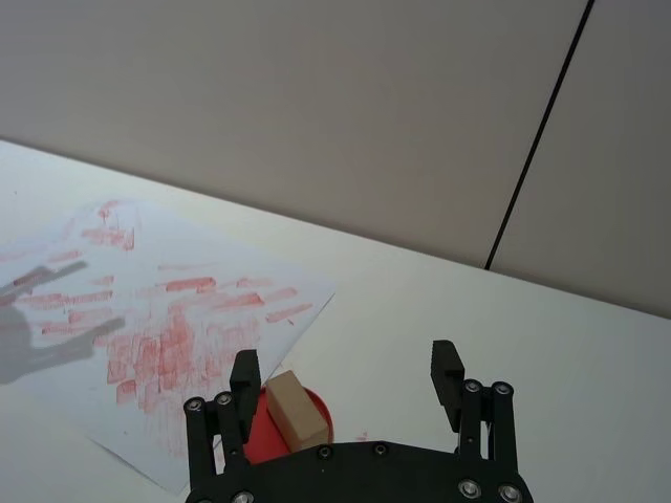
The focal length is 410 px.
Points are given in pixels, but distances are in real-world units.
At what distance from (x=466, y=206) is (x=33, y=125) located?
0.550m

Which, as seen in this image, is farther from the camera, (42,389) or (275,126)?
(275,126)

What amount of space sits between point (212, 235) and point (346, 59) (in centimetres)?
22.0

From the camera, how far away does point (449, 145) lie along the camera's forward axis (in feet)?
1.278

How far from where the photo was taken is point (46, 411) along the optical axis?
0.270 meters

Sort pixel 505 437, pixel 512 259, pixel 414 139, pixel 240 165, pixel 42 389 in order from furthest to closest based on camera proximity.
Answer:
1. pixel 240 165
2. pixel 512 259
3. pixel 414 139
4. pixel 42 389
5. pixel 505 437

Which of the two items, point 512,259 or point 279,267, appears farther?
point 512,259

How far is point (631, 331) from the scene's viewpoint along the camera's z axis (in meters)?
0.380

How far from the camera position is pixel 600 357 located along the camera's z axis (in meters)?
0.353

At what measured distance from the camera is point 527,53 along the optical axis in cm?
33.4

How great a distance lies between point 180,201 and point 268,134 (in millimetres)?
133

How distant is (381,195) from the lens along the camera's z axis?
0.437 metres

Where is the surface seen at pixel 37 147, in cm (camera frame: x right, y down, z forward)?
(-40.2, -14.0, 54.5)

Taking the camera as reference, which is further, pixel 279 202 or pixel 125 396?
pixel 279 202

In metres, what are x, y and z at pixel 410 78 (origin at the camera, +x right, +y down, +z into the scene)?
(0.065, -0.157, 0.370)

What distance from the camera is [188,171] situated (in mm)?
495

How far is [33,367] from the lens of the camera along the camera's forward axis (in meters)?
0.294

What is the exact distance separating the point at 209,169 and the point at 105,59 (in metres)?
0.162

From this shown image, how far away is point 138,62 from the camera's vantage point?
444 millimetres

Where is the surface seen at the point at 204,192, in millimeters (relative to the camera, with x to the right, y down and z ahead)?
(-163, -73, 503)

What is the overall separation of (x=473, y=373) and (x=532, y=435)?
0.059 metres

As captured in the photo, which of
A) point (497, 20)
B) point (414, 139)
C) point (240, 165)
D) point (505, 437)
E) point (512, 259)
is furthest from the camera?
point (240, 165)

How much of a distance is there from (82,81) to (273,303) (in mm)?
362
